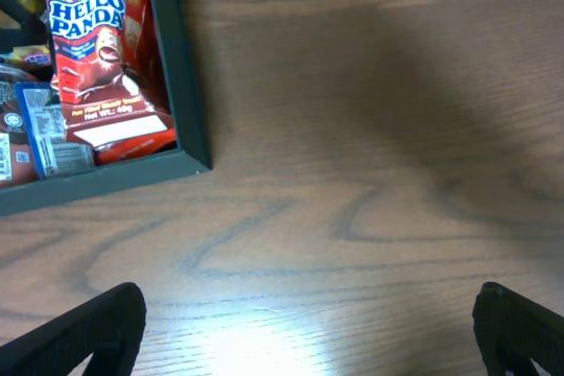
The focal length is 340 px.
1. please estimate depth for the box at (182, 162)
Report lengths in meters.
0.259
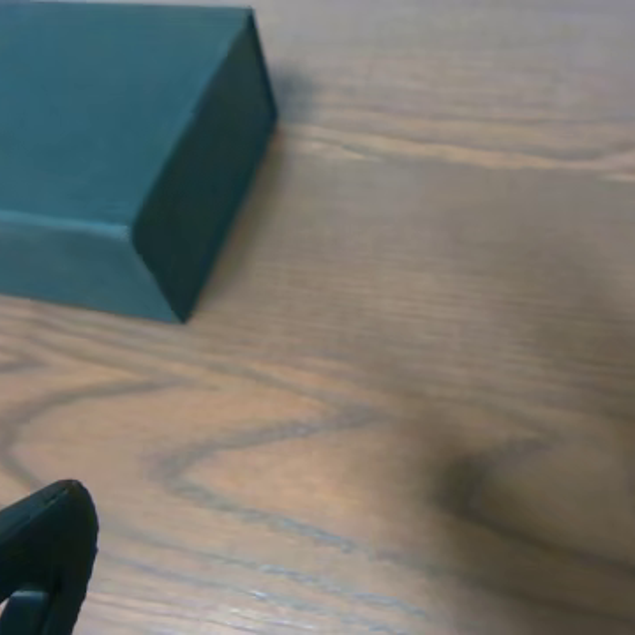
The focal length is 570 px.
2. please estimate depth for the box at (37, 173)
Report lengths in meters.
0.284
